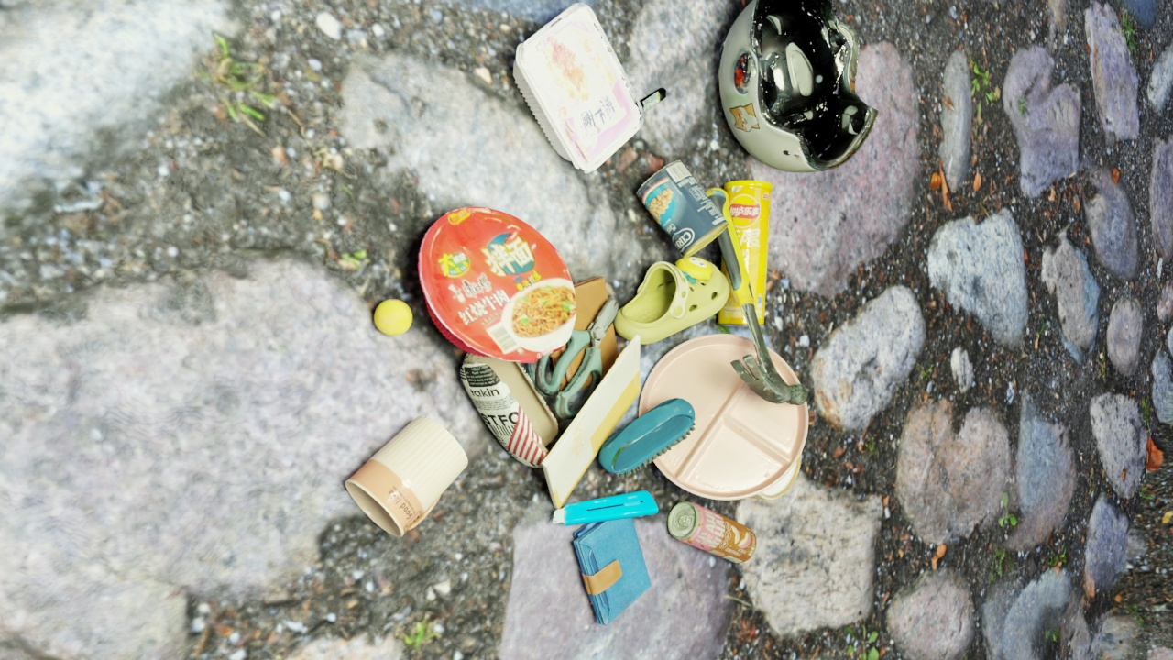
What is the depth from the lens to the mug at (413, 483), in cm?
91.5
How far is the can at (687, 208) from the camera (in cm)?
112.6
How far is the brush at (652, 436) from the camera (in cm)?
110.6
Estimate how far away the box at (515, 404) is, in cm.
99.9
